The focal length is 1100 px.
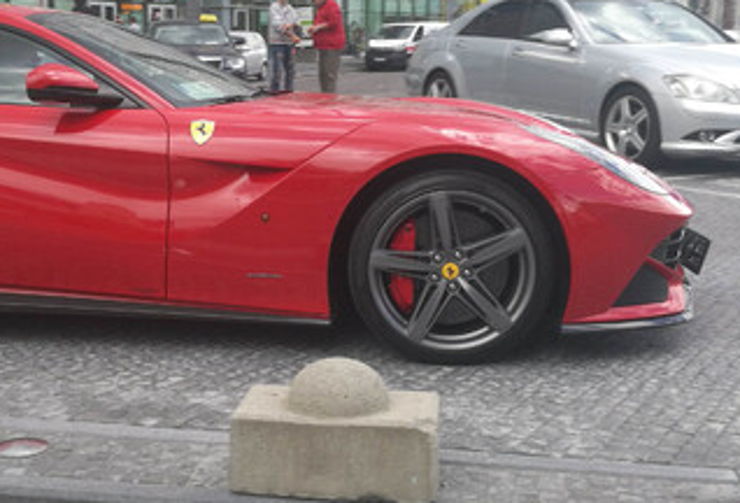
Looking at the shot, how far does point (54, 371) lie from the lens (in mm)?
3951

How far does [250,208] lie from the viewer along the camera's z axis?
389 centimetres

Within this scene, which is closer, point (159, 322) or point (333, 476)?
point (333, 476)

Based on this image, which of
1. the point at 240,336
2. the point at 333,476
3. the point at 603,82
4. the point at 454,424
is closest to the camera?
the point at 333,476

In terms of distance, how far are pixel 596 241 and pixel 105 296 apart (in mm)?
1774

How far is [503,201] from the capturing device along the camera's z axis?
155 inches

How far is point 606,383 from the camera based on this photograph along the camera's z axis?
3945 mm

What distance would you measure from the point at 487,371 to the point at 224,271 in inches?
39.6

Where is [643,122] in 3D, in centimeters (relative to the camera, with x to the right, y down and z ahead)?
(224, -108, 945)

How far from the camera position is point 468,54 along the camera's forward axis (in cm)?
1120

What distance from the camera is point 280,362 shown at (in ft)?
13.6

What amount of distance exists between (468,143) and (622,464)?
4.25 ft

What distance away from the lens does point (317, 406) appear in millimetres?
2857

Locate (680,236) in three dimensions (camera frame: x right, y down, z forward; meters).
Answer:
(1.12, -0.06, 4.19)

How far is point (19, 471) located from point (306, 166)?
1.51 m

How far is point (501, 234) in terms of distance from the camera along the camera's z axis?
3965 mm

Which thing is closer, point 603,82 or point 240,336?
point 240,336

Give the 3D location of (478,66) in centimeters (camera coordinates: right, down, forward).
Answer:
(106, -184, 1107)

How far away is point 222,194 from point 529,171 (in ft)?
3.55

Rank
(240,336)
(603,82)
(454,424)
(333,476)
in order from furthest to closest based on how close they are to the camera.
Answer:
(603,82)
(240,336)
(454,424)
(333,476)

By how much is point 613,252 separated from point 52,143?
2.06 m

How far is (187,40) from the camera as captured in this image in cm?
2253

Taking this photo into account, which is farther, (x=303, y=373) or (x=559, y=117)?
(x=559, y=117)
